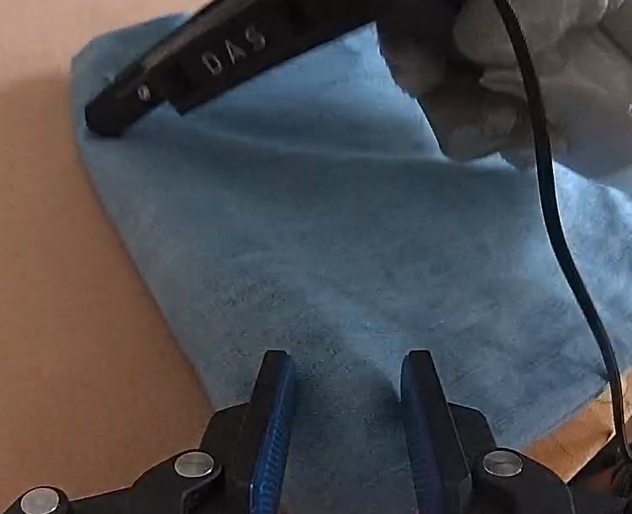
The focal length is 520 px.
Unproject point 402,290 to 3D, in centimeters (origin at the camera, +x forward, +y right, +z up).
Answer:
(17.8, 3.0, -1.2)

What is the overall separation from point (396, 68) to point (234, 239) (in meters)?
0.080

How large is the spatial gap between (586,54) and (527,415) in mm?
123

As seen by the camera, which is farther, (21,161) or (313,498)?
(21,161)

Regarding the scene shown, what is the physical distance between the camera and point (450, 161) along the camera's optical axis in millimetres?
219

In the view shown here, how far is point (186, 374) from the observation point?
0.159 meters

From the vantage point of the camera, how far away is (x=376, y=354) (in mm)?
155

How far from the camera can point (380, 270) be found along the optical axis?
0.597 feet

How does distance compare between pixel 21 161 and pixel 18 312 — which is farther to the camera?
pixel 21 161

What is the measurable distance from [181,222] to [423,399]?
0.114 meters

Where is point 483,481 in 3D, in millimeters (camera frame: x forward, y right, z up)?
(74, 26, -36)

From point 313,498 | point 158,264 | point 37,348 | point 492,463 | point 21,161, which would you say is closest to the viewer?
point 492,463

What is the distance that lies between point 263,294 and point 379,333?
0.039m

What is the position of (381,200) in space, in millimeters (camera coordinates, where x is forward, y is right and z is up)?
(201, 26, 22)

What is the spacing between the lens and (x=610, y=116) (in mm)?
155

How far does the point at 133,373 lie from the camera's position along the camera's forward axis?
0.508ft

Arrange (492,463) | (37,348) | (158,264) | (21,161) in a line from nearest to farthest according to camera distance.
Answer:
1. (492,463)
2. (37,348)
3. (158,264)
4. (21,161)

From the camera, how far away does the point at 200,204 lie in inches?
7.36

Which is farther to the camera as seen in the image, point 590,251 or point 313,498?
point 590,251

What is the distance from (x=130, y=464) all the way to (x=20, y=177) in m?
0.128

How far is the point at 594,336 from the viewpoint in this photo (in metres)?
0.177

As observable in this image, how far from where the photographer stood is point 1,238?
0.171 m
